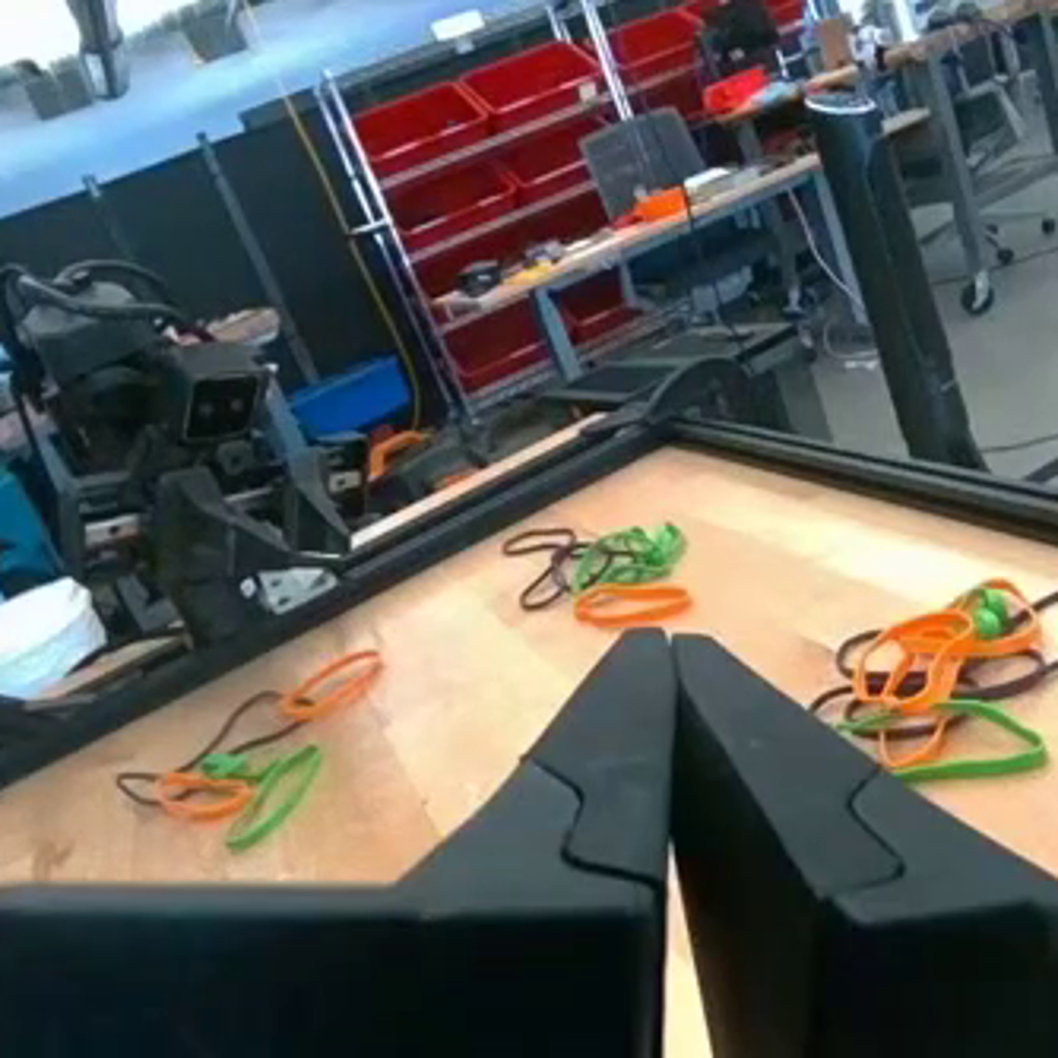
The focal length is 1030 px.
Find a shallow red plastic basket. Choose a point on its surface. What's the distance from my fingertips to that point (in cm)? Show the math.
Where the fingertips would meet: pixel (674, 668), depth: about 10.9 cm
Shallow red plastic basket: pixel (464, 197), depth: about 381.6 cm
Forward = object depth - fingertip depth = 381.6 - 10.9 = 370.7 cm
Right of the fingertips: about -42.0 cm
Down from the fingertips: about -111.4 cm
Distance = sqrt(forward^2 + right^2 + down^2) = sqrt(370.7^2 + (-42.0)^2 + (-111.4)^2) = 389.3 cm
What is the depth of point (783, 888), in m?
0.066
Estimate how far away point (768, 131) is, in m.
3.693
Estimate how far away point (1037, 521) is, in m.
0.481
